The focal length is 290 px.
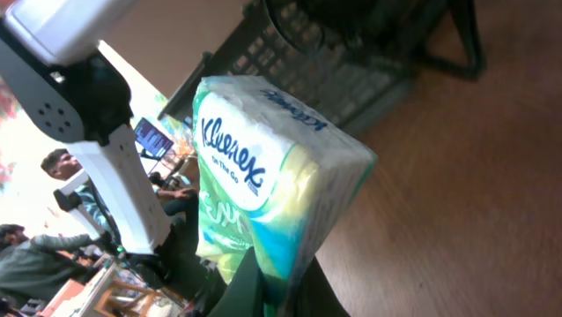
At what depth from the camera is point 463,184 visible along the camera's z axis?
0.286 m

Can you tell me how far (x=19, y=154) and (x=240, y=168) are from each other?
274.9 cm

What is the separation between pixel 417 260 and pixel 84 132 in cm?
36.0

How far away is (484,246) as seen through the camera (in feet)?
0.764

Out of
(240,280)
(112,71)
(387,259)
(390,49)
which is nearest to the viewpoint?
(240,280)

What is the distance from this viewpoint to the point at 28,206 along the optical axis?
216.4cm

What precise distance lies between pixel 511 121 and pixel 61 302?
1.651 meters

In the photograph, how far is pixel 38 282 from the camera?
1425 mm

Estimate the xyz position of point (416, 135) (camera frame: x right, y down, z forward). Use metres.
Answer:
(0.187, -0.032, 0.395)

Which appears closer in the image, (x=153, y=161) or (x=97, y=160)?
(x=97, y=160)

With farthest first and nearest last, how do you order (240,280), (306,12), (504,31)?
(504,31) > (306,12) > (240,280)

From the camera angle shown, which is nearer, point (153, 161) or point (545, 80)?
point (545, 80)

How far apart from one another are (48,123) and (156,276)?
273 millimetres

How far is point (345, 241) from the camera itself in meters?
0.360

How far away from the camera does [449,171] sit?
310 mm

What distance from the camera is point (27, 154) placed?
2066 millimetres

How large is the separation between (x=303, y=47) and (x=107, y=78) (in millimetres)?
277

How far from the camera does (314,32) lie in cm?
43.3

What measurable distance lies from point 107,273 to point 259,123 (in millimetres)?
1439

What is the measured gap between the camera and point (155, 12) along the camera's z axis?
858mm

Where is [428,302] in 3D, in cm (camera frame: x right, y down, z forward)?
(12.2, 11.9, 23.6)

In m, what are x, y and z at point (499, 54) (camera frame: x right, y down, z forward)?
(0.291, -0.138, 0.379)

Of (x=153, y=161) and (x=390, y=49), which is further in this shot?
(x=153, y=161)
